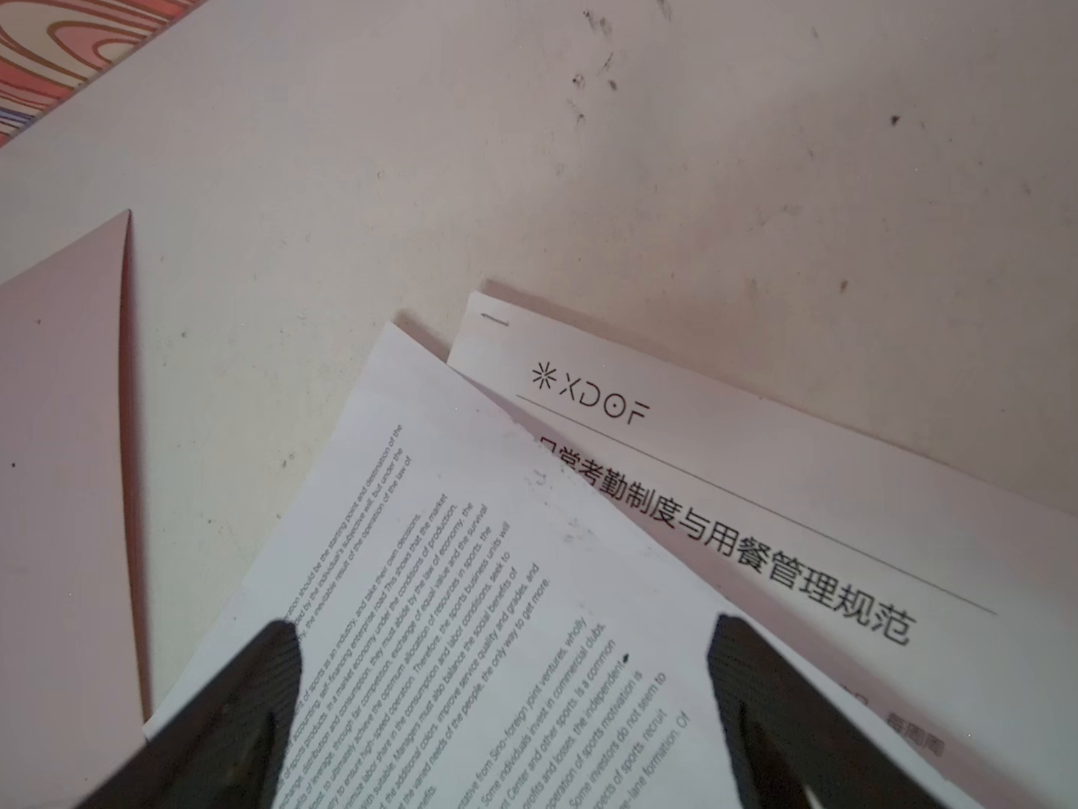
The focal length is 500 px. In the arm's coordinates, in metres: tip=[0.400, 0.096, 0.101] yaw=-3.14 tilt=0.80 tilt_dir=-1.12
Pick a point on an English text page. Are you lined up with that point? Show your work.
English text page: pixel (468, 574)
Spot straight below the gripper: (596, 577)
Offset right in the picture ~ -0.049 m
Offset up in the picture ~ -0.002 m
Picture right, in the arm's axes = (cos(yaw), sin(yaw)) = (cos(-3.14), sin(-3.14)) = (-1.000, -0.002)
Picture up, in the arm's axes = (-sin(yaw), cos(yaw)) = (0.002, -1.000)
Move = offset right * picture right + offset up * picture up = -0.049 * (-1.000, -0.002) + (-0.002) * (0.002, -1.000) = (0.049, 0.002) m
Target = tip + move = (0.400, 0.096) + (0.049, 0.002) = (0.449, 0.098) m
Length of the move = sqrt(0.049**2 + 0.002**2) = 0.049 m
Lined up (within 0.02 m)? 0.049 >= 0.02, so no
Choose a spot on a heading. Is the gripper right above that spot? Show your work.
Heading: pixel (788, 571)
Spot straight below the gripper: (596, 577)
Offset right in the picture ~ 0.059 m
Offset up in the picture ~ 0.004 m
Picture right, in the arm's axes = (cos(yaw), sin(yaw)) = (cos(-3.14), sin(-3.14)) = (-1.000, -0.002)
Picture up, in the arm's axes = (-sin(yaw), cos(yaw)) = (0.002, -1.000)
Move = offset right * picture right + offset up * picture up = 0.059 * (-1.000, -0.002) + 0.004 * (0.002, -1.000) = (-0.059, -0.004) m
Target = tip + move = (0.400, 0.096) + (-0.059, -0.004) = (0.341, 0.092) m
Length of the move = sqrt((-0.059)**2 + (-0.004)**2) = 0.059 m
Lined up (within 0.02 m)? 0.059 >= 0.02, so no
